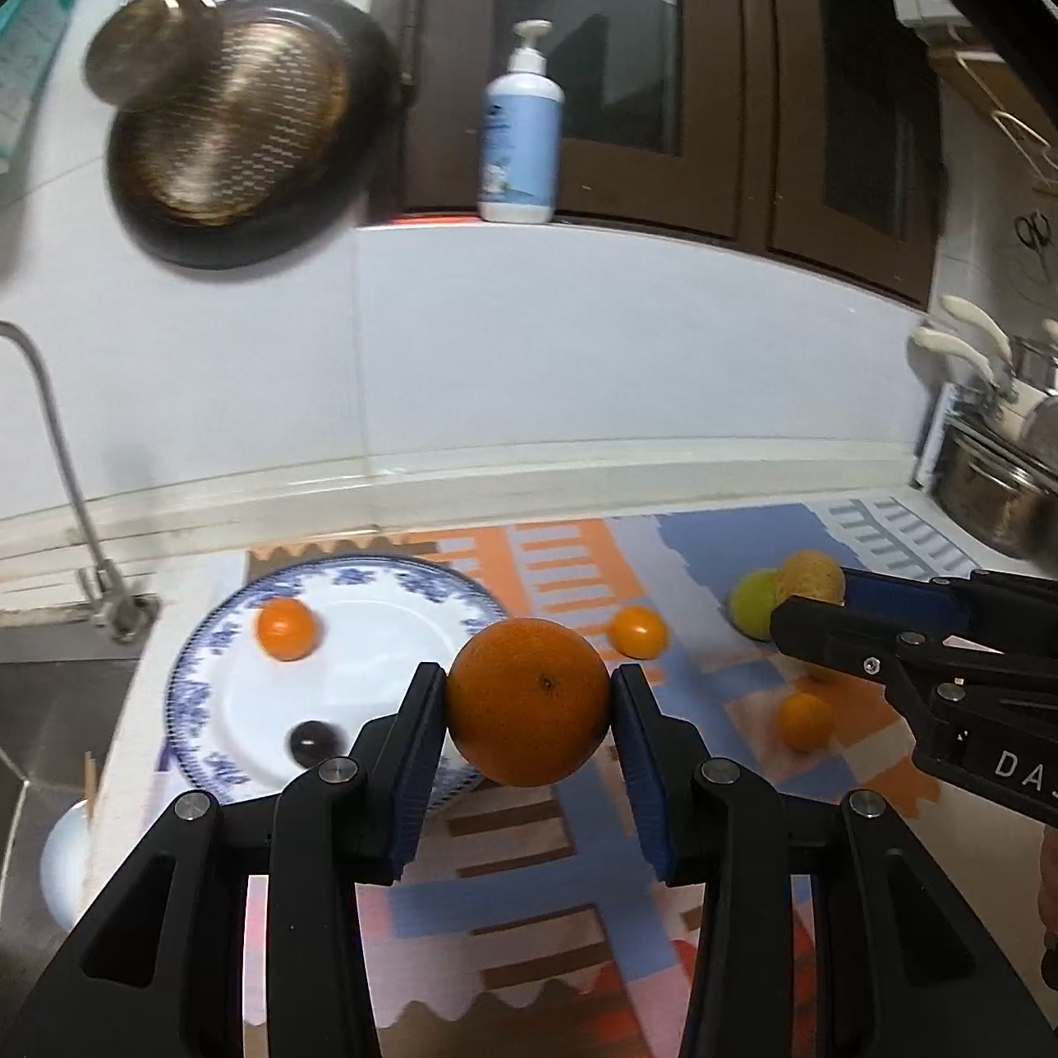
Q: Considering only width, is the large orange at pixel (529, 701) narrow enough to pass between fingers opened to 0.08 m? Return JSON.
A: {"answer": true}
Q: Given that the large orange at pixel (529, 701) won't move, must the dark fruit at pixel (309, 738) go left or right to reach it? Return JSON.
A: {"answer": "right"}
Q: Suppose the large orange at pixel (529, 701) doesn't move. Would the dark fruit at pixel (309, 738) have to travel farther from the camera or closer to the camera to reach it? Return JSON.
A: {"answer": "closer"}
